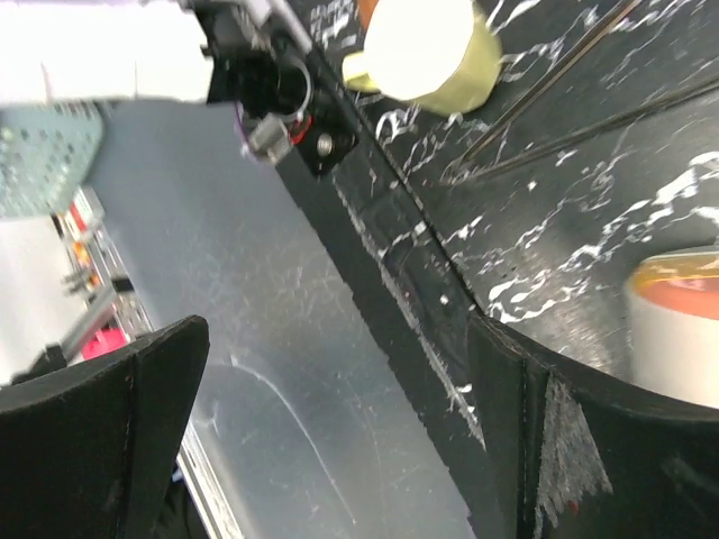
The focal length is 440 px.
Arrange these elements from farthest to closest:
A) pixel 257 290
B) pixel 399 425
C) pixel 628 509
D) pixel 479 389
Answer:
pixel 257 290 → pixel 399 425 → pixel 479 389 → pixel 628 509

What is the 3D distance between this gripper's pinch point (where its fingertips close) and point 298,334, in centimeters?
41.4

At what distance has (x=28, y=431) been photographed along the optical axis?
6.5 centimetres

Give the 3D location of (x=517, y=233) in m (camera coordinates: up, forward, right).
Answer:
(0.037, 0.397, 0.141)

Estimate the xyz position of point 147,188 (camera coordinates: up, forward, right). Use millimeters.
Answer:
(135, 692, -335)

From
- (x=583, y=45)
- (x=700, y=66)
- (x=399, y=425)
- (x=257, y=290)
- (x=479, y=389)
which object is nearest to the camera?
(x=479, y=389)

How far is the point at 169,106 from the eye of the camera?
642 mm

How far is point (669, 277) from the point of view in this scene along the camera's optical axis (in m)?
0.192

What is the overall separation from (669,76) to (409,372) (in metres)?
0.341

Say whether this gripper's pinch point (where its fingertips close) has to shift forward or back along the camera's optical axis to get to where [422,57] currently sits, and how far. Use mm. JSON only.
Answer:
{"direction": "forward", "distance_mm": 159}

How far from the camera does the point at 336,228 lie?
503 mm

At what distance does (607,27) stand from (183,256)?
0.584 metres

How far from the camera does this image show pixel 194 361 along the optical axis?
0.442 ft

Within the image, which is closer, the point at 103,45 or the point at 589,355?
the point at 103,45

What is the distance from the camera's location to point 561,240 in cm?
37.7

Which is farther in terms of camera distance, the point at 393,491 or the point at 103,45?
the point at 393,491

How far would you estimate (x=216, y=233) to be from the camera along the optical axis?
2.017 ft

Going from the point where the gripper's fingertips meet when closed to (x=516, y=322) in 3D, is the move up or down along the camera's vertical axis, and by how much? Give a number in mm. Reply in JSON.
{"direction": "down", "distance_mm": 28}

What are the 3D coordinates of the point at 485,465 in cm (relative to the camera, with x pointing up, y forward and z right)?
(-19.0, 43.5, 12.4)

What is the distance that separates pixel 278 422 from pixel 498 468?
1.694 ft

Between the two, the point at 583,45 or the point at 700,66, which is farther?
the point at 583,45

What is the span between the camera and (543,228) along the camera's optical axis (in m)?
0.384

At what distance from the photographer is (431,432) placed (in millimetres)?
464

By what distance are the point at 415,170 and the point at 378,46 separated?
0.459 feet

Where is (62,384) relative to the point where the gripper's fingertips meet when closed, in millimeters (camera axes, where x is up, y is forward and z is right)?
(-4, -66, -49)

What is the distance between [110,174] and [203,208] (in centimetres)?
24.8

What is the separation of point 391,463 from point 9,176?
0.727 metres
